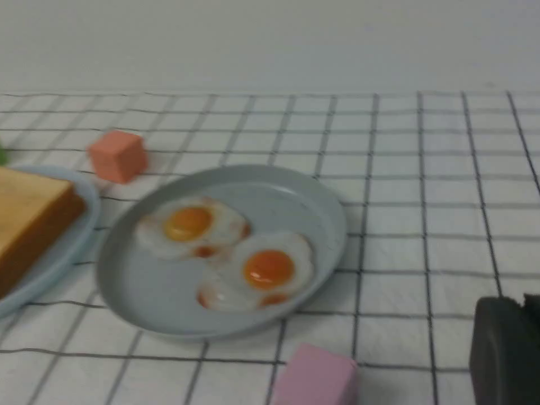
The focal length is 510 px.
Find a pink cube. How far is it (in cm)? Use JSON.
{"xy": [317, 380], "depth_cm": 27.0}
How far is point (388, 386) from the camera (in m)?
0.300
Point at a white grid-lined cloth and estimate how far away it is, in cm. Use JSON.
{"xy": [495, 184], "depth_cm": 44.1}
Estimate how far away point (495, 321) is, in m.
0.098
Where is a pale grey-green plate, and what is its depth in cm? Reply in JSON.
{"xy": [147, 284], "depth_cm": 37.5}
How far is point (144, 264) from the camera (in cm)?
39.1
